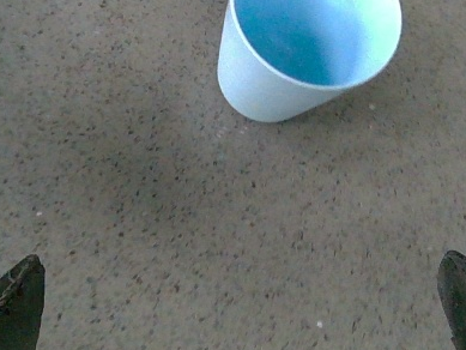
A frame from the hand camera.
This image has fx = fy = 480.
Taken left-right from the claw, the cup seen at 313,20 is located 5cm to the right.
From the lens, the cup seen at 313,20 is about 25cm away.
